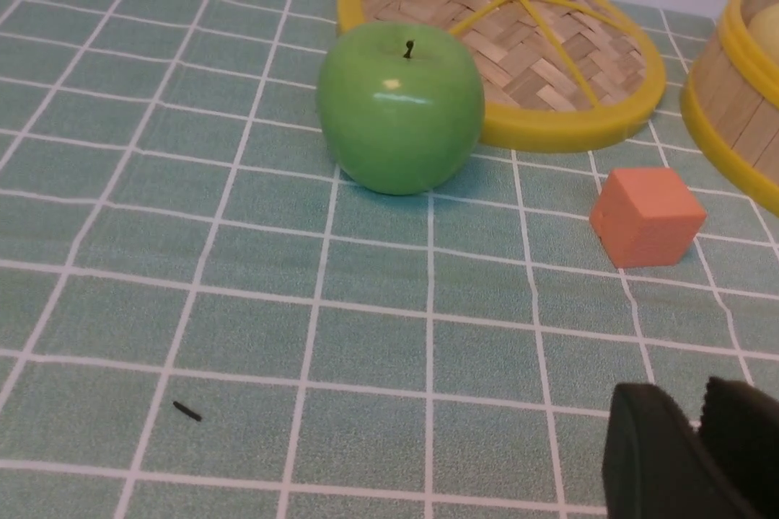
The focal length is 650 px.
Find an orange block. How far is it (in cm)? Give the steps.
Position in the image: (647, 213)
Endpoints: (590, 219), (706, 214)
Span in the image = sqrt((706 - 590)^2 + (219 - 214)^2) = 116 px
Real span: about 5.6 cm
Depth = focal length * real span / span in the image = 650 * 5.6 / 116 = 31.4 cm
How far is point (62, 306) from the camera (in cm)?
24.6
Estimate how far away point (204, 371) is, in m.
0.24
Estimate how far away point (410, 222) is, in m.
0.32
